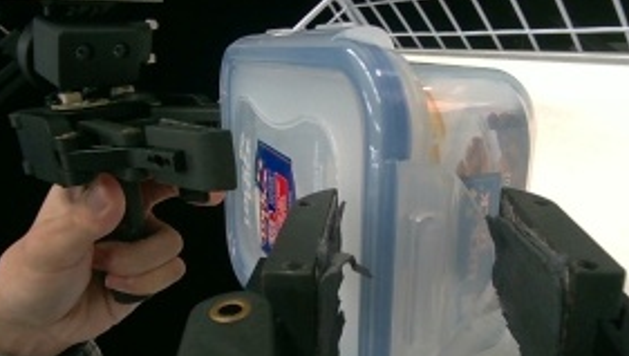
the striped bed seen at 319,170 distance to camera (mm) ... No striped bed visible.
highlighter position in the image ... Not in this picture.
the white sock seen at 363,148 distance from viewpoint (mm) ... White sock not found.
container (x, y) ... 296,115
